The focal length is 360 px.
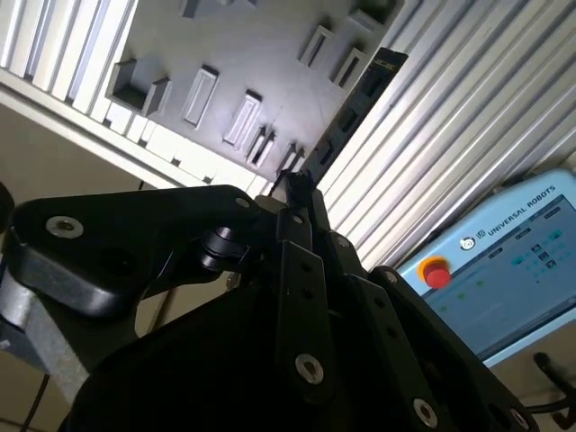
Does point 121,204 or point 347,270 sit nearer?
point 121,204

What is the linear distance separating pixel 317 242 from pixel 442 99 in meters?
0.30

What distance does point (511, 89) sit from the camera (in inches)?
13.92

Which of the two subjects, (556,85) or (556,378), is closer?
(556,85)

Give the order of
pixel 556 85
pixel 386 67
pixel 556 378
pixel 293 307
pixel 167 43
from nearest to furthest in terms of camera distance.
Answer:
pixel 293 307 → pixel 386 67 → pixel 167 43 → pixel 556 85 → pixel 556 378

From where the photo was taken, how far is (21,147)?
0.38 m

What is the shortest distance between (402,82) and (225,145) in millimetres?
189

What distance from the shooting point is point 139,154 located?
387mm

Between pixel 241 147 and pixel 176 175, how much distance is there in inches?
3.32

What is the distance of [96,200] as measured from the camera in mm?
81

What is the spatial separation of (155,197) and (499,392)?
96mm

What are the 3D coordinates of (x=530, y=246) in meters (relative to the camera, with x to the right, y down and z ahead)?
(0.283, 0.036, 0.410)

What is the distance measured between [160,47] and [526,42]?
345 millimetres

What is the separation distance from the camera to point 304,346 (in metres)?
0.07

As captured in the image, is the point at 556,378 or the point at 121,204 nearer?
the point at 121,204

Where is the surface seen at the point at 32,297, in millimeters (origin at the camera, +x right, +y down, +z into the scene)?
(-48, 15, 66)

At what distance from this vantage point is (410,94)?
0.36 meters

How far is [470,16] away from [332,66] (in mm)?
132

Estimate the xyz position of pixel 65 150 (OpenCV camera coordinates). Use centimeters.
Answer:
(-24.2, -7.0, 38.4)

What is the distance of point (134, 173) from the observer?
39.4 cm

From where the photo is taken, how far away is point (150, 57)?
13.12 inches

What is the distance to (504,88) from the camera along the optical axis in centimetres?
35.3

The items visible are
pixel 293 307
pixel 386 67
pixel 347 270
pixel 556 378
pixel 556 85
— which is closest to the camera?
pixel 293 307
